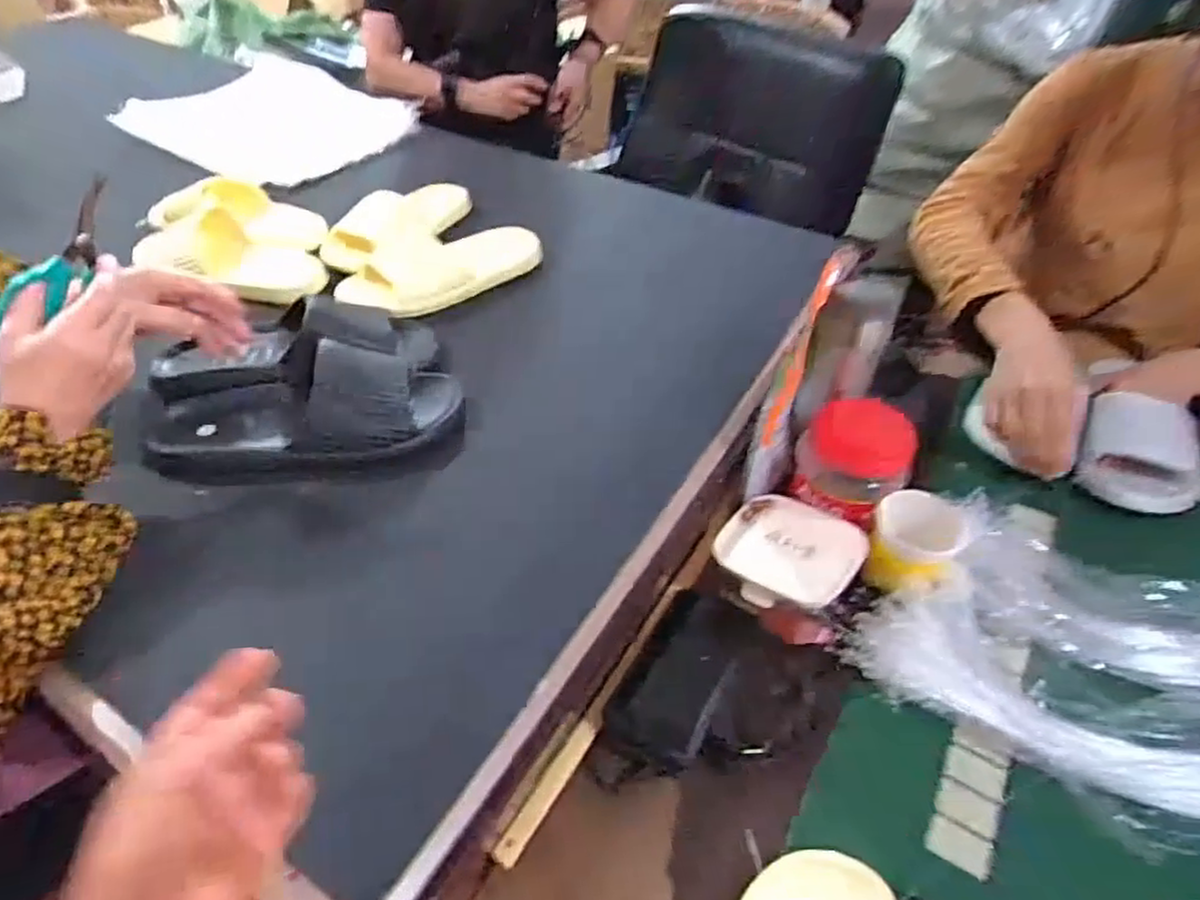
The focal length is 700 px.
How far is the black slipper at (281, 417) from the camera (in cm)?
63.0
